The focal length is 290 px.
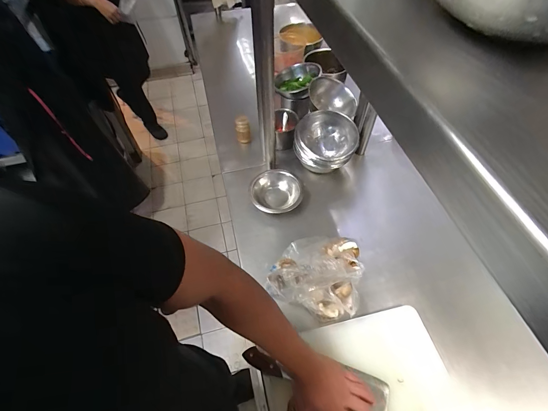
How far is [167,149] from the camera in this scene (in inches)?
78.84

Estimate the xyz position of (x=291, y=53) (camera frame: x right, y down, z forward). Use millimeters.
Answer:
(60, -537, 1027)

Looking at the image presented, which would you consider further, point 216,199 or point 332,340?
point 216,199

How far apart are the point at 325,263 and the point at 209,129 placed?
75.27 inches

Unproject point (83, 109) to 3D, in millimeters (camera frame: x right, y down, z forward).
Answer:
(-848, -430, 1293)

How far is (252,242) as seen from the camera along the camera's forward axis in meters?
0.79

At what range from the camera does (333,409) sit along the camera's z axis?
0.50m

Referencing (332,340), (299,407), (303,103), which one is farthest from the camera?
(303,103)

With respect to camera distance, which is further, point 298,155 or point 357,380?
point 298,155

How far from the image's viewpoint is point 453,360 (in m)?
0.62

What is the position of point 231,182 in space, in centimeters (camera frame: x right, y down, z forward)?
(-13.4, -7.4, 91.6)

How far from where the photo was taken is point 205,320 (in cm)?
138.8

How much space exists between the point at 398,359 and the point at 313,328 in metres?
0.18

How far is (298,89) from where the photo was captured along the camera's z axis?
3.173 ft

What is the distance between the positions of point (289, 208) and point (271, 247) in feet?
0.37

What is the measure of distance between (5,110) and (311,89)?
113.2cm

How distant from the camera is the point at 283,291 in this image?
2.113 ft

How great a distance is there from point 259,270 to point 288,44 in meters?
0.90

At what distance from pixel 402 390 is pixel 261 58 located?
756 mm

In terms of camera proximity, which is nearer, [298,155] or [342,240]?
[342,240]

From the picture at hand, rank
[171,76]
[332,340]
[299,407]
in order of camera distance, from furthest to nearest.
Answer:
[171,76]
[332,340]
[299,407]

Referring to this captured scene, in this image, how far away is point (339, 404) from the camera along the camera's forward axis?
502mm

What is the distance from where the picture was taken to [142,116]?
2.03 m
